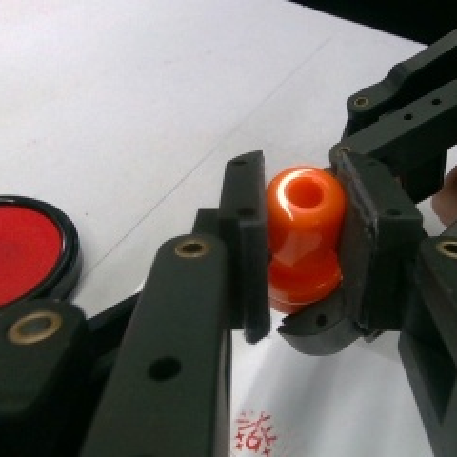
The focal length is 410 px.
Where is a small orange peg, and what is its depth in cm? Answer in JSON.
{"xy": [303, 191], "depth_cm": 10.2}
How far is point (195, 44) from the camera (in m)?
0.343
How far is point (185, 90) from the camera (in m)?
0.294
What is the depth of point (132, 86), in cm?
28.7
